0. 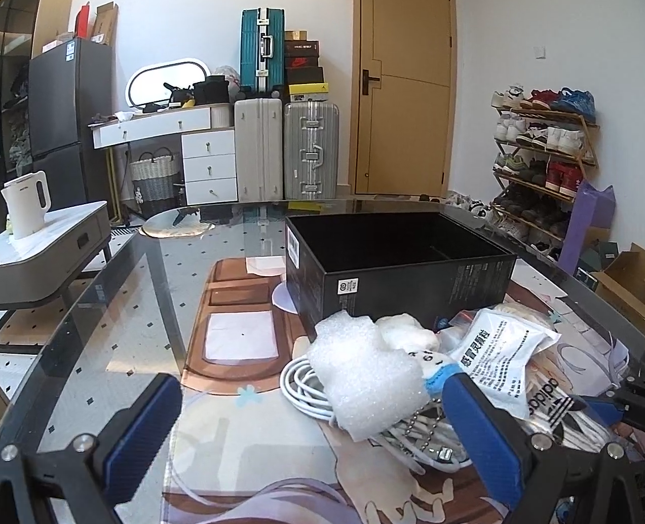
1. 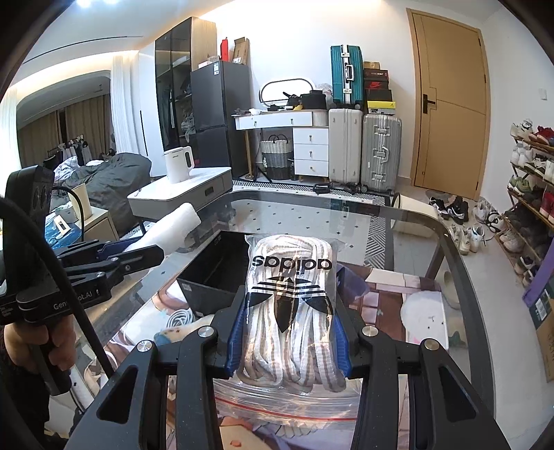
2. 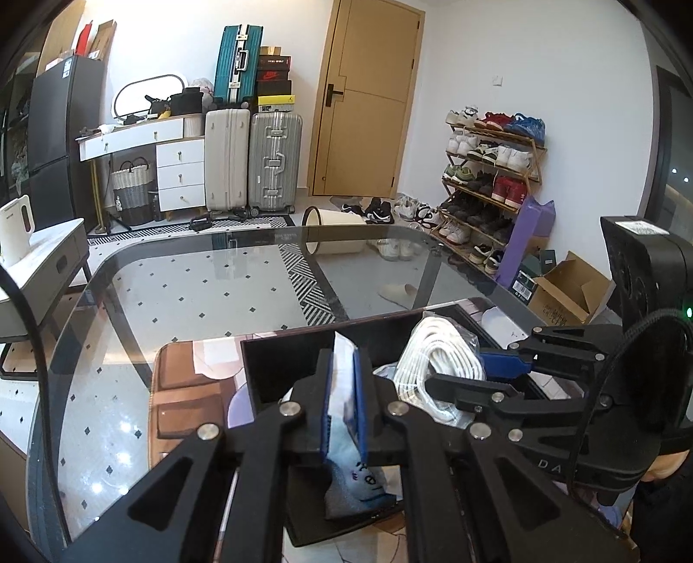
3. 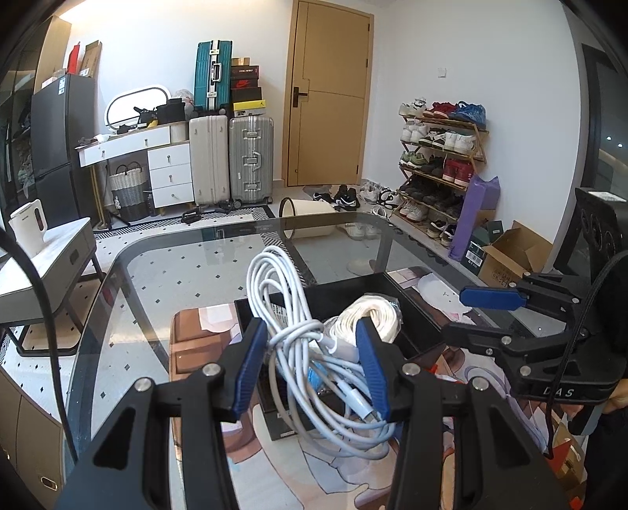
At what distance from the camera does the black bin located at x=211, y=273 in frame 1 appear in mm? 295
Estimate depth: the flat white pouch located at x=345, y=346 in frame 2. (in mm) 120
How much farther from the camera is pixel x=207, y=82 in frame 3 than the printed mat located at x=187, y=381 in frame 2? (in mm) 1075
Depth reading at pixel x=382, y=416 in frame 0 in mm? 108
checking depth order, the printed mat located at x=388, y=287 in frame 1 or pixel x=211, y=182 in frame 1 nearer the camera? printed mat located at x=388, y=287 in frame 1
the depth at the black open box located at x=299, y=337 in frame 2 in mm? 162
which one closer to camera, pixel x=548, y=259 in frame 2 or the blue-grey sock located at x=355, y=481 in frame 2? blue-grey sock located at x=355, y=481 in frame 2
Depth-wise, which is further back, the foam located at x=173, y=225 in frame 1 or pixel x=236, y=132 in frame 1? pixel x=236, y=132 in frame 1
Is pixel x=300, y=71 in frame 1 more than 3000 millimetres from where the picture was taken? no
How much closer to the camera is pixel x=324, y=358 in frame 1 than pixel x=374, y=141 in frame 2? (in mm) 2131
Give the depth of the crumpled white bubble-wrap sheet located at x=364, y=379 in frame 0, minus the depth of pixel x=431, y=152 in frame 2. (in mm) -1931
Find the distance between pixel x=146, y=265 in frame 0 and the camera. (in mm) 362
